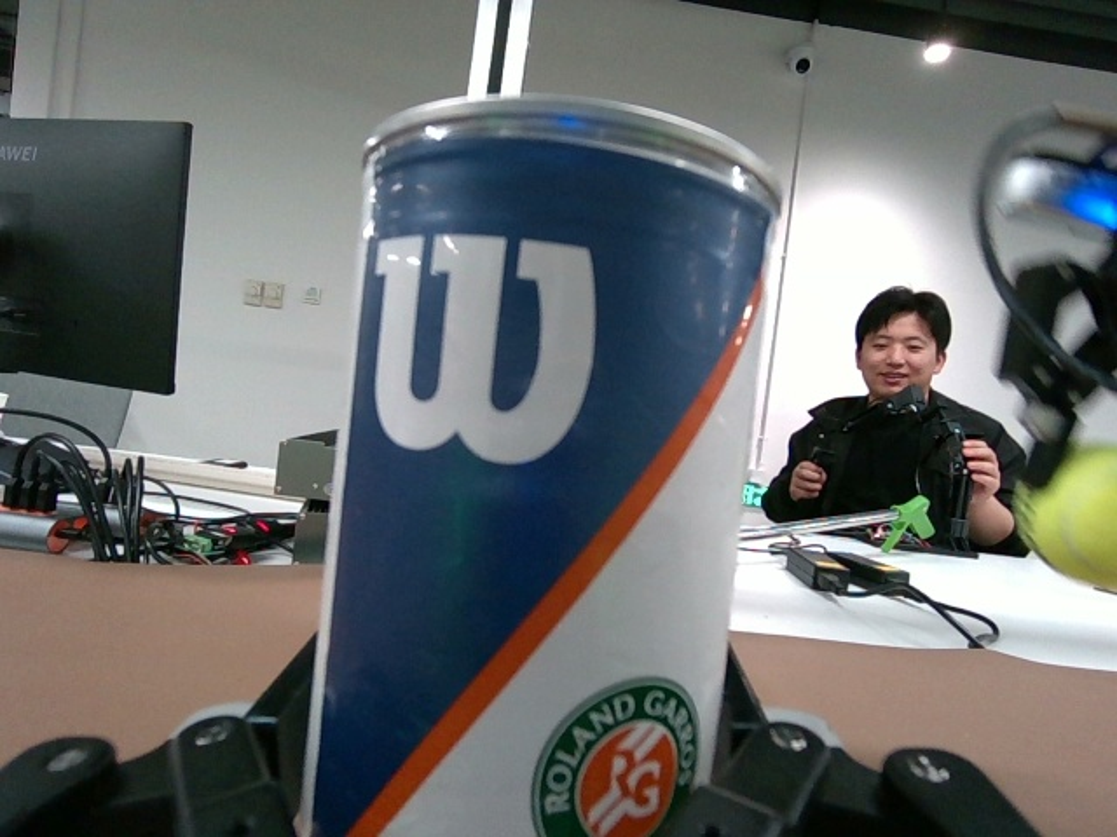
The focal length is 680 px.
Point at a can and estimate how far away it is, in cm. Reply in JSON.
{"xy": [543, 471], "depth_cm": 9.2}
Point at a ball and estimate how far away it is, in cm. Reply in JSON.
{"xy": [1074, 517], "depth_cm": 33.6}
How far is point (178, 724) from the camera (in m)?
0.317
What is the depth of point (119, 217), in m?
0.784
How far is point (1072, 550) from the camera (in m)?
0.337
